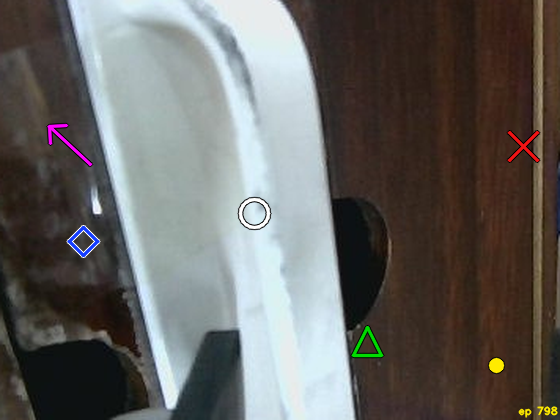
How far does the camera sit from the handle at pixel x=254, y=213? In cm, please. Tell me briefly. About 12.1 cm.
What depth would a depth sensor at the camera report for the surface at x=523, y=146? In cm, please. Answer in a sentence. The surface at x=523, y=146 sits about 24.0 cm away.
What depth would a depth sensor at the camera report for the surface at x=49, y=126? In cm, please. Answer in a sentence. The depth is 12.7 cm.
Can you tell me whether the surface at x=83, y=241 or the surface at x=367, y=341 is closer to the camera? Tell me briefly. Going with the surface at x=83, y=241.
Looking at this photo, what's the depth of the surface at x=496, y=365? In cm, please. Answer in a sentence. The camera is 26.1 cm from the surface at x=496, y=365.
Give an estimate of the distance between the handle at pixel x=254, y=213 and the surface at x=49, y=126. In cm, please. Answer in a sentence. That's roughly 3.8 cm.
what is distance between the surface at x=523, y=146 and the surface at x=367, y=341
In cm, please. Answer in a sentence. That's roughly 8.8 cm.
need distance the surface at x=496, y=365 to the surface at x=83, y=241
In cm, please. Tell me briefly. approx 17.5 cm
